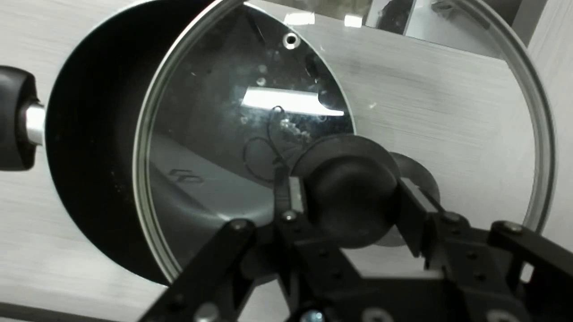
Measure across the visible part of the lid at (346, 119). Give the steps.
Physical size: about 24.3 cm
Edge pixels: (134, 148), (544, 93)
Size in the image = sqrt((544 - 134)^2 + (148 - 93)^2) = 414 px
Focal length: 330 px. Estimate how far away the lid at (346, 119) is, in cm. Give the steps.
Depth = focal length * physical size / size in the image = 330 * 24.3 / 414 = 19.4 cm
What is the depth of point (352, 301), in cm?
7.7
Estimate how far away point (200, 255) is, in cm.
10.2
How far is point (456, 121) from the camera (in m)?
0.36
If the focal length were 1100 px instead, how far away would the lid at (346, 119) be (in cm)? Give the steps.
Depth = focal length * physical size / size in the image = 1100 * 24.3 / 414 = 64.6 cm
